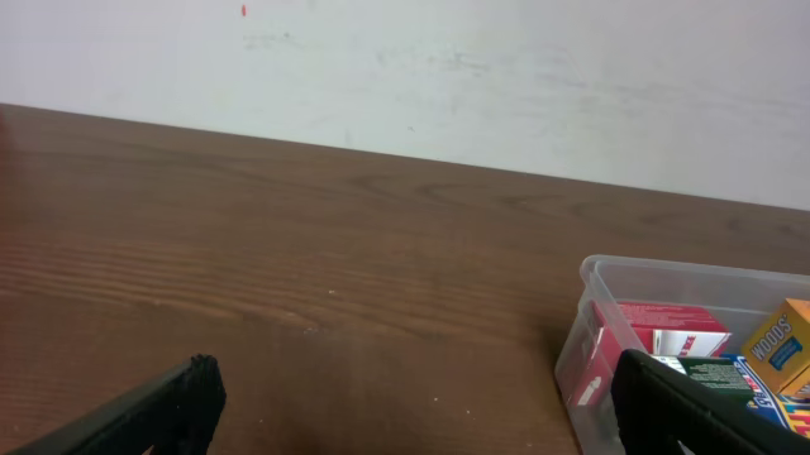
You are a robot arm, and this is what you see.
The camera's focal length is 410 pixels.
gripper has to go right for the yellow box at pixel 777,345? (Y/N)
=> Y
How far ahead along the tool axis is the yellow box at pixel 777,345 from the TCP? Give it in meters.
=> approx. 0.150 meters
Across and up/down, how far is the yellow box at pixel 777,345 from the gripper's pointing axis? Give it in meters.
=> right by 0.258 meters / down by 0.126 meters
